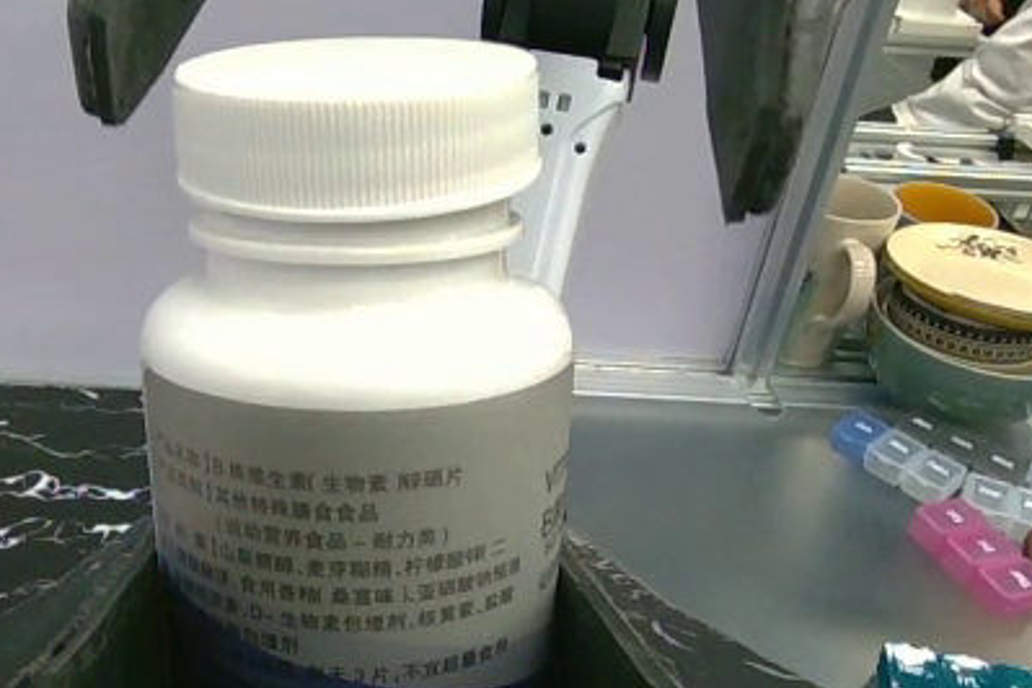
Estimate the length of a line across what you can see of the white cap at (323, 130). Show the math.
Actual span ≈ 3.6 cm
Endpoints: (177, 130), (536, 130)
Span in the image = 536 - 177 = 359 px
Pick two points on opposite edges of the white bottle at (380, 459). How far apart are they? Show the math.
Actual span ≈ 4.5 cm
Endpoints: (151, 459), (562, 459)
Span in the image = 562 - 151 = 411 px
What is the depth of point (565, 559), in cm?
12.8
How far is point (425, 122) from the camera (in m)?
0.093
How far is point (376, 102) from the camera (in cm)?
9.1
